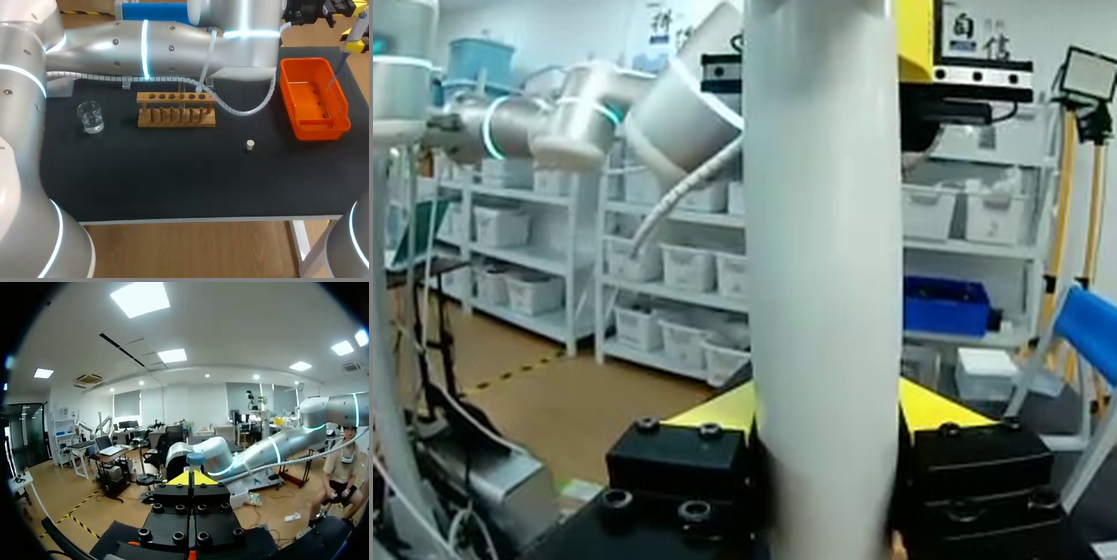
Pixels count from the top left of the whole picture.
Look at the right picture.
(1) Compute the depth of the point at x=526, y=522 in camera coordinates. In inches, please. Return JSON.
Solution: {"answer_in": 43.0}
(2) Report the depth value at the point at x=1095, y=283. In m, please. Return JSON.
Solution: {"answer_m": 2.213}
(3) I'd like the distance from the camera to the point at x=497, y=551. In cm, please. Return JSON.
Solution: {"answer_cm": 97.5}
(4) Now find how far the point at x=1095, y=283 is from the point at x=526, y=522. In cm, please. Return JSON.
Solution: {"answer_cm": 287.5}
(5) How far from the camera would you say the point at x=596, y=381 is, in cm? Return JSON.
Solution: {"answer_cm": 256.6}
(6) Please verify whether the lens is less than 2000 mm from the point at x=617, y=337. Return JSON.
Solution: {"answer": false}
